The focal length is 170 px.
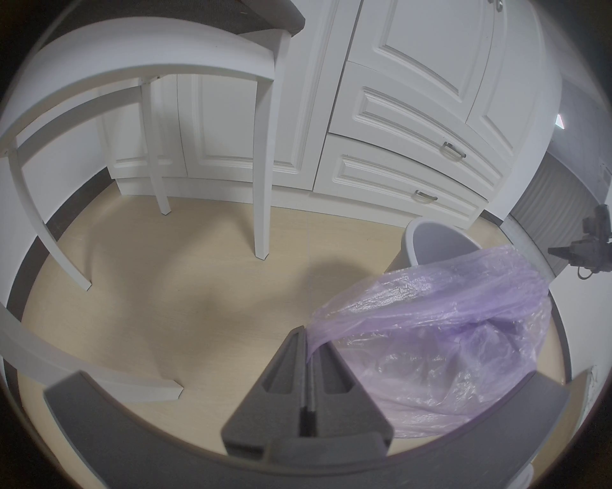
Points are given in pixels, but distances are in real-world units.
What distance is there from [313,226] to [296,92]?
372mm

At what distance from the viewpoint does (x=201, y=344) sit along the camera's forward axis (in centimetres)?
23.8

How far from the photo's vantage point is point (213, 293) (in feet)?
1.02

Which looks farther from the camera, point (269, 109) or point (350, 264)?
point (350, 264)

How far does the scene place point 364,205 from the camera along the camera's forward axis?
551mm

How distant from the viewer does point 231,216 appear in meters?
0.48

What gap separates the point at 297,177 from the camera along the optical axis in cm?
46.4

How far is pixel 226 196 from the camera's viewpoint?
0.51m

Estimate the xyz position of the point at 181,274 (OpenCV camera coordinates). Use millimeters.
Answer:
(-284, 68, 319)

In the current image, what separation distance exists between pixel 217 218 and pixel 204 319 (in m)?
0.30

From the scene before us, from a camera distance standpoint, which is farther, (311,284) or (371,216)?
(371,216)

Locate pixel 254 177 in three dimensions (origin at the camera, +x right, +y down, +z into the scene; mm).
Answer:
(-83, -109, 249)

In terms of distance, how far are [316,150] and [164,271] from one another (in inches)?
19.26

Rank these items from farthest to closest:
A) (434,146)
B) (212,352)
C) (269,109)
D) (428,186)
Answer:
(428,186) → (434,146) → (212,352) → (269,109)

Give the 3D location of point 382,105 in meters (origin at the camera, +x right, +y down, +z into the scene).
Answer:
(0.190, -0.344, 0.307)

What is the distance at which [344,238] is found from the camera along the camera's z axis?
50.8 cm

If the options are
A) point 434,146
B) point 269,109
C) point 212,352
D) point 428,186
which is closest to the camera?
point 269,109

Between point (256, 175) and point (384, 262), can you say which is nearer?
point (256, 175)

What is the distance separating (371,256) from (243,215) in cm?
41.5

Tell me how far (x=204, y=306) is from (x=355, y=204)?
526 mm

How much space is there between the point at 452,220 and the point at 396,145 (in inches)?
18.72

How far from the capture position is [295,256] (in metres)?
0.42

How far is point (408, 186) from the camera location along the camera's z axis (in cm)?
47.6
